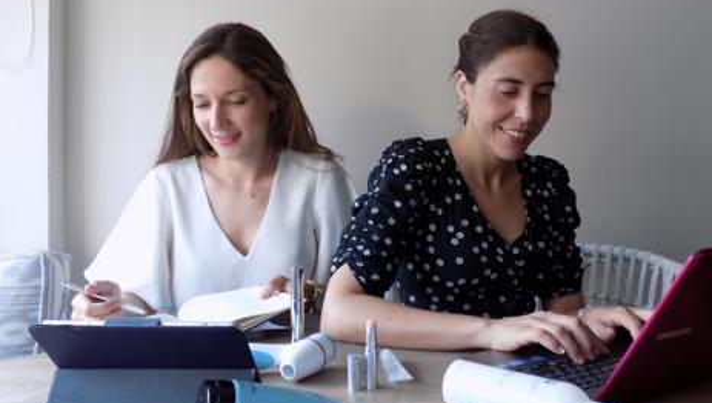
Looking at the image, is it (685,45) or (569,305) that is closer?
(569,305)

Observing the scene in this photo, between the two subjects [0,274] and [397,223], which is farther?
[0,274]

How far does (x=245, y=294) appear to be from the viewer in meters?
1.22

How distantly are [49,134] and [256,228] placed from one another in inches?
21.7

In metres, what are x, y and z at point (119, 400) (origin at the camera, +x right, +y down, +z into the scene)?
(-0.24, 0.21, 0.81)

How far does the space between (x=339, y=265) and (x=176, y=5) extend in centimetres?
88

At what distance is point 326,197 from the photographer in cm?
164

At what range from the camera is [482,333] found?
103 centimetres

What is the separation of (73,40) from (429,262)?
3.43 feet

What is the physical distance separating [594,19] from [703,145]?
0.41 m

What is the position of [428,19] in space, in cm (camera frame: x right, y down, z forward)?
(17, -43, 180)

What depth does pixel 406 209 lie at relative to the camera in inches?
51.3

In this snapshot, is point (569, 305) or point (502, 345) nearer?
point (502, 345)

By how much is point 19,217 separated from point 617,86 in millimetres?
1424

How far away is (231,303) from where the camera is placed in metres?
1.17

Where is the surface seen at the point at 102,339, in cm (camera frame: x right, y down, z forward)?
(-26, 14, 80)

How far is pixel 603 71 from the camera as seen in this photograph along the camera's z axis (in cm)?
181

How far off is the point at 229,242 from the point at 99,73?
0.58 m

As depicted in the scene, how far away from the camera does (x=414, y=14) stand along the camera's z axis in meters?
1.80

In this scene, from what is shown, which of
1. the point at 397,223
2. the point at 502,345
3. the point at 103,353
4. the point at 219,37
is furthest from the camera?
the point at 219,37

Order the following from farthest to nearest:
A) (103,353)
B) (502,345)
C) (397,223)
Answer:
(397,223) > (502,345) > (103,353)

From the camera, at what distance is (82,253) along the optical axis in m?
1.90

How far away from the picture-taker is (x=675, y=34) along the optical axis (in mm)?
1793
